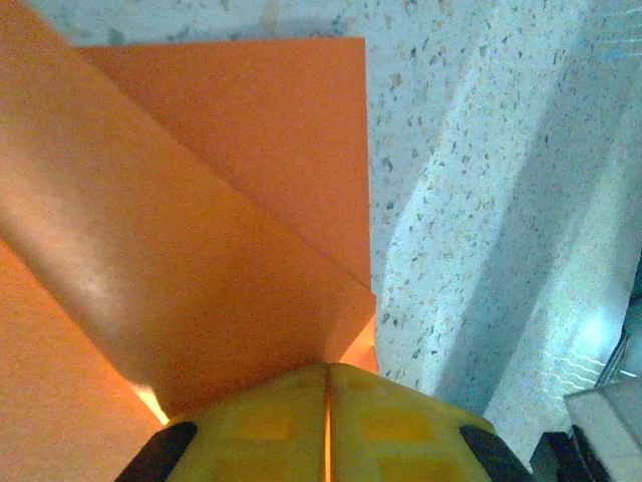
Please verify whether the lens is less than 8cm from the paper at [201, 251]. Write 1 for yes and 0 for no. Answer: 1
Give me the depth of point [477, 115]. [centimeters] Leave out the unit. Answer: 12.1
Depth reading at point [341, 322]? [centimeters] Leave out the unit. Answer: 9.2
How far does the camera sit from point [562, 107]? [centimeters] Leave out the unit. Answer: 17.2
